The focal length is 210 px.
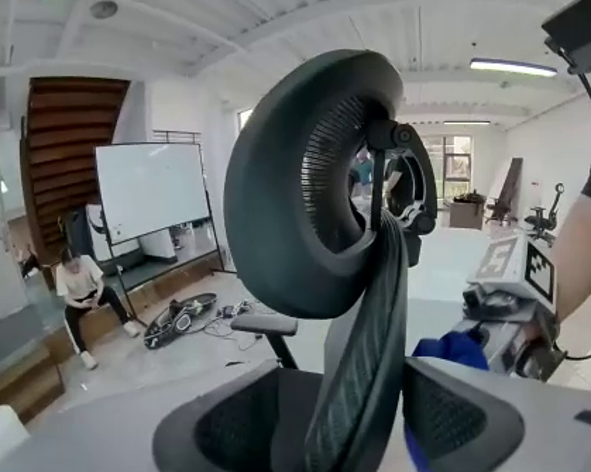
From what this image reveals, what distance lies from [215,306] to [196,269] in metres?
0.919

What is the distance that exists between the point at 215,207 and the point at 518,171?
20.837 ft

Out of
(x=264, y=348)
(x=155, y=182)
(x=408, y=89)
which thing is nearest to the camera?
(x=264, y=348)

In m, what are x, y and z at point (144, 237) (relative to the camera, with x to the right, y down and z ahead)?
(-2.214, -0.020, 2.935)

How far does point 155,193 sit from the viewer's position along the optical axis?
2.091 metres

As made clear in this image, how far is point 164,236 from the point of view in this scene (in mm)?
2664

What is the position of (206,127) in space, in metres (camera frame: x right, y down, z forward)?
(-1.321, -1.575, 2.974)

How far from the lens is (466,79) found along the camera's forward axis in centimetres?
231.7

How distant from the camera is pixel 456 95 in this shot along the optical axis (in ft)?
10.387

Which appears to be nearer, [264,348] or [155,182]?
[264,348]

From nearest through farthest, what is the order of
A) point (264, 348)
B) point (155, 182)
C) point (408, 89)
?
1. point (264, 348)
2. point (155, 182)
3. point (408, 89)

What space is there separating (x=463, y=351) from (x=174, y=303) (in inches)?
92.04

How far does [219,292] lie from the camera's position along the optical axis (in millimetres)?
2380

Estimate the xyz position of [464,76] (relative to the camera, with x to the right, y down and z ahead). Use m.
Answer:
(2.466, -2.635, 2.312)

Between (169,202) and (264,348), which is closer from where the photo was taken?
(264,348)

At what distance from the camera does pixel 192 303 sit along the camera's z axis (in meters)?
1.963

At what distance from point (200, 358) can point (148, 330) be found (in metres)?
0.679

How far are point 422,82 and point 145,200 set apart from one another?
410.2 centimetres

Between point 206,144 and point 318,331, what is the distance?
115.59 inches

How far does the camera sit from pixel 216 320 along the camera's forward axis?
1815 mm

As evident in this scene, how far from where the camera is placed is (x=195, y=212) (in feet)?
8.180

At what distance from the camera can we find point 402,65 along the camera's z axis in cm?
262.8
